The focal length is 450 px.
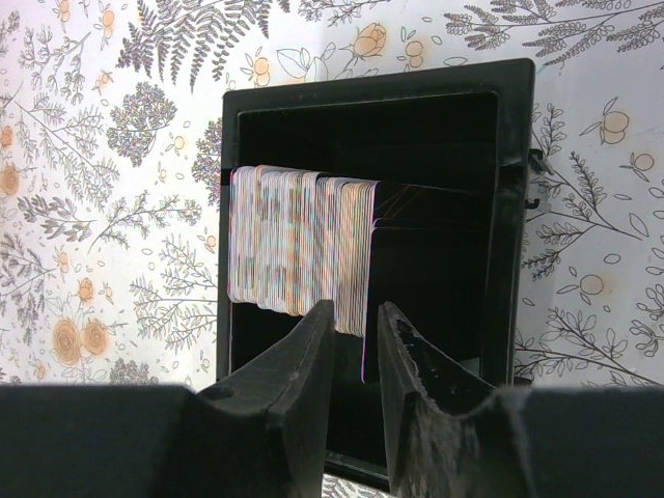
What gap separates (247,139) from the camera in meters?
0.184

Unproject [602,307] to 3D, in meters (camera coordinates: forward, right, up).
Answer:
(0.186, 0.117, -0.025)

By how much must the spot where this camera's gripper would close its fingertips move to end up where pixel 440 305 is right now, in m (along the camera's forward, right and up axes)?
(0.022, 0.034, -0.002)

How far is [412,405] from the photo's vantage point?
0.216 feet

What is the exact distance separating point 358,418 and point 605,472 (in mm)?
222

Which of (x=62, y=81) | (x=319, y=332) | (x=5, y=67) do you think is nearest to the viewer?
(x=319, y=332)

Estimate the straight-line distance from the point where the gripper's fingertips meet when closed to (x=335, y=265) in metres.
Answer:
0.017

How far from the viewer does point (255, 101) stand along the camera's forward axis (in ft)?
0.580

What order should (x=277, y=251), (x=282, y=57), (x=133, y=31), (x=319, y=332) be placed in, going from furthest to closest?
(x=133, y=31)
(x=282, y=57)
(x=277, y=251)
(x=319, y=332)

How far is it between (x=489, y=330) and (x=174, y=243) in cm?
24.2

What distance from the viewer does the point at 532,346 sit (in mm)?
201

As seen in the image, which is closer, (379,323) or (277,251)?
(379,323)

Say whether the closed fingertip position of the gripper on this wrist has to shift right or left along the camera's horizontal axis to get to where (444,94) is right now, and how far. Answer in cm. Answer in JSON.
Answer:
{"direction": "right", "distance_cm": 2.7}

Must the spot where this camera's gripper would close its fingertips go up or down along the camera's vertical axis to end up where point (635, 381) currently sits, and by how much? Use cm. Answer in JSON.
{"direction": "down", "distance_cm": 3.6}

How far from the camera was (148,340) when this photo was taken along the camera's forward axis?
13.27 inches

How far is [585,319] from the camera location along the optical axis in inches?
7.47

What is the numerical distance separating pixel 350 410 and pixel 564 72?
19.6 centimetres

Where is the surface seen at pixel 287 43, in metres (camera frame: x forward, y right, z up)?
(0.263, -0.025, 0.119)

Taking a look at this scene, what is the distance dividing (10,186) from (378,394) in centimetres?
39.2

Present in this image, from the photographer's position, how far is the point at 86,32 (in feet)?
1.170

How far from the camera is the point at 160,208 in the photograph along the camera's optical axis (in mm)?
323

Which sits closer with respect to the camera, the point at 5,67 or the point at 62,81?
the point at 62,81

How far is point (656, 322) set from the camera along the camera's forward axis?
0.579 feet

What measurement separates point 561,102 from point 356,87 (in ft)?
0.326

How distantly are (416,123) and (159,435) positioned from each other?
16.6 cm

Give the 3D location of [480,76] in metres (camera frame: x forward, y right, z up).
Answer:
(0.133, 0.045, 0.052)
